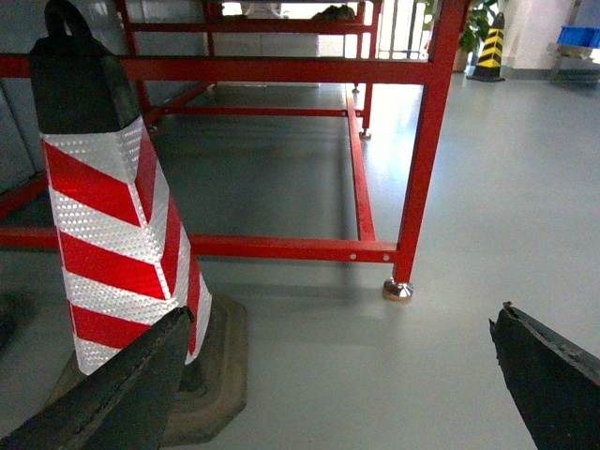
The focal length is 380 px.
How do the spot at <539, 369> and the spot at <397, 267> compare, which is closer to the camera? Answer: the spot at <539, 369>
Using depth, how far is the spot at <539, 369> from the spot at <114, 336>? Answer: about 66.9 centimeters
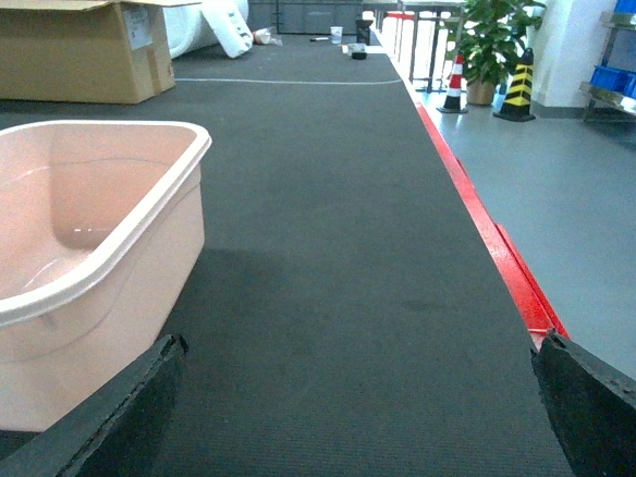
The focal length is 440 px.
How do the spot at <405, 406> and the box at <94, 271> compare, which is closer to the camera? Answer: the box at <94, 271>
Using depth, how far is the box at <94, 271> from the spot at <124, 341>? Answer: about 9.6 centimeters
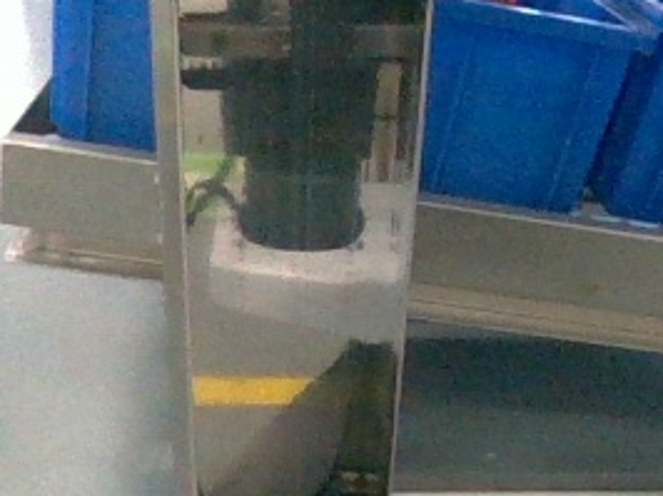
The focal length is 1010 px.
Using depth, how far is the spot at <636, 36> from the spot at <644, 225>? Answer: about 16.4 centimeters
